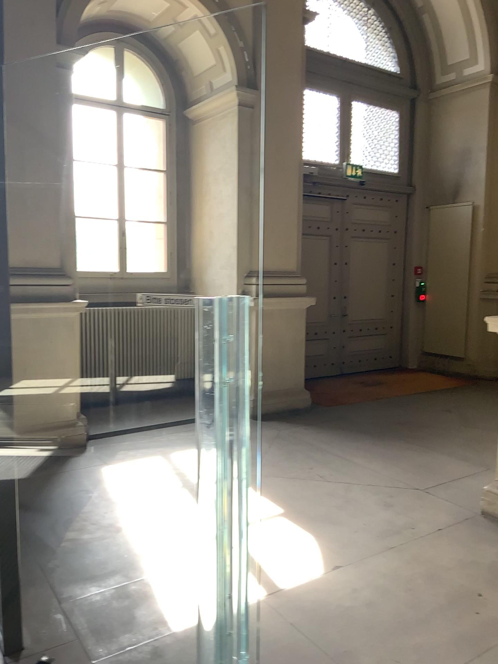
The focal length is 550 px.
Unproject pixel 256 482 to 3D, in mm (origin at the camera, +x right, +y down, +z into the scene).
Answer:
(66, 1176, 4121)

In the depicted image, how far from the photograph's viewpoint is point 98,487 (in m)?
3.94

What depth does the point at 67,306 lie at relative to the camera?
4.77 metres

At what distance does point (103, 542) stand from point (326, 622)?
1393 millimetres

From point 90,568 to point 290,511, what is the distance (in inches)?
52.4

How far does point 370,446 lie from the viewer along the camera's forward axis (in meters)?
4.99

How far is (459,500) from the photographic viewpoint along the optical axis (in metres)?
3.87

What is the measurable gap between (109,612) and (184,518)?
100 cm

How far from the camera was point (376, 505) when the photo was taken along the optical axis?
3764mm

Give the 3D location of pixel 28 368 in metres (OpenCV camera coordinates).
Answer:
(-1.87, 0.37, 4.72)

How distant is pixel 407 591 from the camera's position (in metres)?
2.76

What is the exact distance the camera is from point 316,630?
2.46 metres

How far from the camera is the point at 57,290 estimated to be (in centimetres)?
470

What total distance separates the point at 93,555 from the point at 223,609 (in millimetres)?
1739

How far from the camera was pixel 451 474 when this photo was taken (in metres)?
4.34

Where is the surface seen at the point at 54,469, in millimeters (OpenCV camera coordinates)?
(-1503, 1124, 4293)
